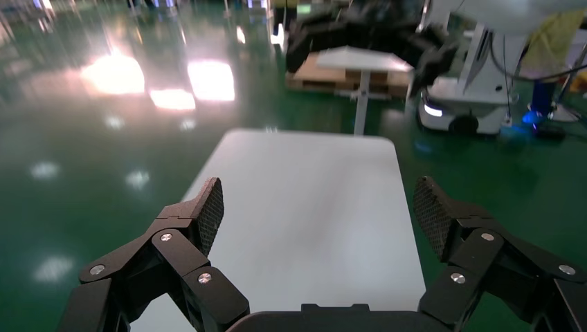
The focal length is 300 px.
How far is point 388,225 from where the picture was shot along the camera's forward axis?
0.803m

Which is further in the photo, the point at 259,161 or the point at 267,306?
the point at 259,161

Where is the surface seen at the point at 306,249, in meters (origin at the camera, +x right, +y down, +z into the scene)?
(0.031, 0.192, 0.726)

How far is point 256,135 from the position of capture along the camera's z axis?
1085mm

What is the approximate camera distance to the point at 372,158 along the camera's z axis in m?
1.036

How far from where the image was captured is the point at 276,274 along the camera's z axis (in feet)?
2.189

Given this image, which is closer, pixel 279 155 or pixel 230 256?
pixel 230 256

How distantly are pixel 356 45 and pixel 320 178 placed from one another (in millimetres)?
608

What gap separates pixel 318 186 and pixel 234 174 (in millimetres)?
257

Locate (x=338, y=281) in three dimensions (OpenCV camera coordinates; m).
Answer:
(0.099, 0.248, 0.668)

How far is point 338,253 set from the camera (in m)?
0.724

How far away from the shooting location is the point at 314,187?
89.9cm

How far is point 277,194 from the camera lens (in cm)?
86.5

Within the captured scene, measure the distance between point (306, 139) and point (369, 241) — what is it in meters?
0.467

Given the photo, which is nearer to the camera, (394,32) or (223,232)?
(394,32)

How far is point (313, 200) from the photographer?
2.813 feet

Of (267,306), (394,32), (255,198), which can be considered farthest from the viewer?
(255,198)

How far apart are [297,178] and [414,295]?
44.8 centimetres

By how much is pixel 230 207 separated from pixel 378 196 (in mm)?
428

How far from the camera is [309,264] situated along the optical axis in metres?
0.695

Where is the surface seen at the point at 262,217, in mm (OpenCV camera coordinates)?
(-84, 125, 790)

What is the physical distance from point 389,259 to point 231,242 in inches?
15.02

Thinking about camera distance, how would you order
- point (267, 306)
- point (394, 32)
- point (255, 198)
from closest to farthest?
point (394, 32)
point (267, 306)
point (255, 198)
